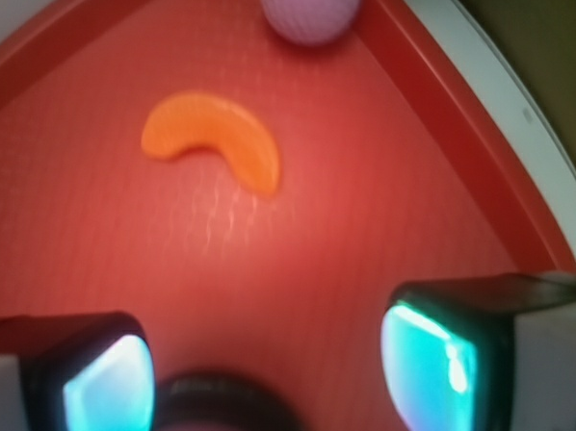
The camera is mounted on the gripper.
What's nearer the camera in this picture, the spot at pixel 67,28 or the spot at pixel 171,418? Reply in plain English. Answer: Checking the spot at pixel 67,28 against the spot at pixel 171,418, the one with less depth is the spot at pixel 171,418.
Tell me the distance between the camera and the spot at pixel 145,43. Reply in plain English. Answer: Seen from the camera, the spot at pixel 145,43 lies at a depth of 138 mm.
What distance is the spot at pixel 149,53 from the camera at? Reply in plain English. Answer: From the viewpoint of this photo, the spot at pixel 149,53 is 138 mm away.
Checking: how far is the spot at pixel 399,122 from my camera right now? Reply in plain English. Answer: The distance between the lens and the spot at pixel 399,122 is 142 mm.
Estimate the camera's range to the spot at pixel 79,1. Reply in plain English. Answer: From the viewpoint of this photo, the spot at pixel 79,1 is 131 mm away.
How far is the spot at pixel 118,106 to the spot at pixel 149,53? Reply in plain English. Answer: From the spot at pixel 118,106 to the spot at pixel 149,53 it is 28 mm.
